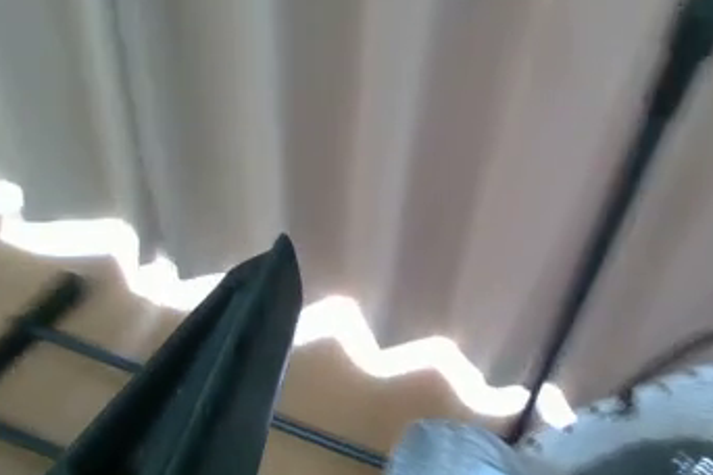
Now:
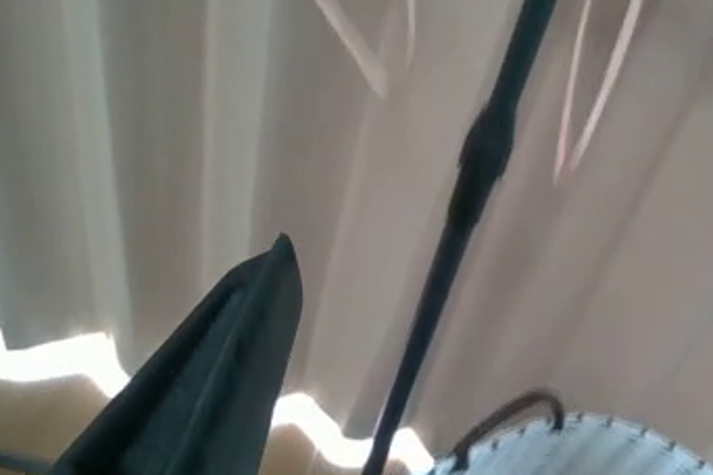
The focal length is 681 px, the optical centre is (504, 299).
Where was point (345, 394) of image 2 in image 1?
[486, 341]
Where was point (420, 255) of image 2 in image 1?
[576, 190]
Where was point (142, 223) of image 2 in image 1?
[299, 152]
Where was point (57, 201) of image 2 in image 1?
[221, 128]
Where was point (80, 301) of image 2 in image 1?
[236, 234]
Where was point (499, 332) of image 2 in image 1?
[655, 280]
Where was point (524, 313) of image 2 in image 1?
[684, 260]
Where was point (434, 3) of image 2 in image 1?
out of view
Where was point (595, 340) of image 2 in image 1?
out of view
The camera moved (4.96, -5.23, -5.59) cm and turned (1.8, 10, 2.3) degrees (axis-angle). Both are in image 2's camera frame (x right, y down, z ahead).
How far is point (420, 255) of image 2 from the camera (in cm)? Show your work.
Match in image 1: (576, 190)
Lens distortion: small
Corrected for the turn = (576, 190) rotated by (-1.8, -10, -2.3) degrees = (453, 212)
Parallax in y = 212 - 255 = -43 px
Pixels from centre = 212 - 299 = -87 px
Depth = (focal length * move down - pixels from centre * move ahead) / parallax = (681 * (-5.23) - (-87) * (-5.59)) / (-43) = (-3561.63 - 486.33) / (-43) = -4047.96 / (-43) = 94.1 cm
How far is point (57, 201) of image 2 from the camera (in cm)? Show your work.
Match in image 1: (221, 128)
Lens distortion: too large to triangulate
Depth ≈ 86.8 cm
